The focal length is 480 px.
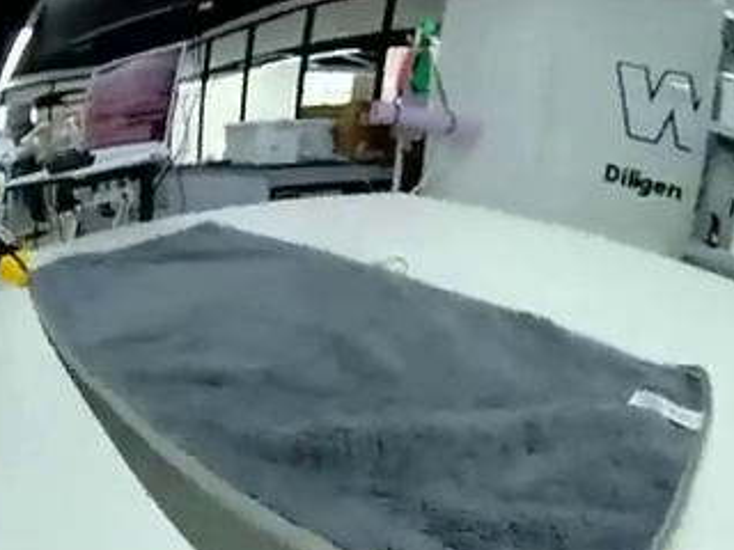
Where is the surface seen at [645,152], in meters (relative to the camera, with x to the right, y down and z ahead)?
(1.501, -0.786, 2.372)

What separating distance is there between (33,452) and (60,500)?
52 millimetres

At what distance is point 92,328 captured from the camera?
0.37 m

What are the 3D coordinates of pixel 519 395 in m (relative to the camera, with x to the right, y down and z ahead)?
(0.094, 0.073, 0.282)

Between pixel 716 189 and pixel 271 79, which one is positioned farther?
pixel 271 79

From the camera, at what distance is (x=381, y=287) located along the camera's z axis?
46.1cm

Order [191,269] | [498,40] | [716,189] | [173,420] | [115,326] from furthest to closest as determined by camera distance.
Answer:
[498,40] → [716,189] → [191,269] → [115,326] → [173,420]

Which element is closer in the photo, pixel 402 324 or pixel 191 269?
pixel 402 324

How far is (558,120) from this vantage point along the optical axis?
103.40 inches

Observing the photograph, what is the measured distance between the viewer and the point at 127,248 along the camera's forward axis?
2.104 ft

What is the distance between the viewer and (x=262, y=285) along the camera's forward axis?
459 mm

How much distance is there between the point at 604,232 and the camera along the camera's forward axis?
2.60 m

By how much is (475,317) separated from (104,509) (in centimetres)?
31.3

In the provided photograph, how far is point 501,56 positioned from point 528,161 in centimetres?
70.5

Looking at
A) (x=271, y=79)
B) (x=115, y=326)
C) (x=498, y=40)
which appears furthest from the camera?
(x=271, y=79)

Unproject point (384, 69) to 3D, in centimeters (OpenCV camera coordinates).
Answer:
(9.5, -185.6, 408.0)

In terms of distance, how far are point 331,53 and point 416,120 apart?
238.5 centimetres

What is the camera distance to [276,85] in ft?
16.30

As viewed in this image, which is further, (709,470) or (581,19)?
(581,19)

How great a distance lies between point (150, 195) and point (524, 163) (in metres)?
2.22

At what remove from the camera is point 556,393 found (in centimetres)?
28.6

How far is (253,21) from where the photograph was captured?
5.05 m

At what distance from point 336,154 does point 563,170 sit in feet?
4.68
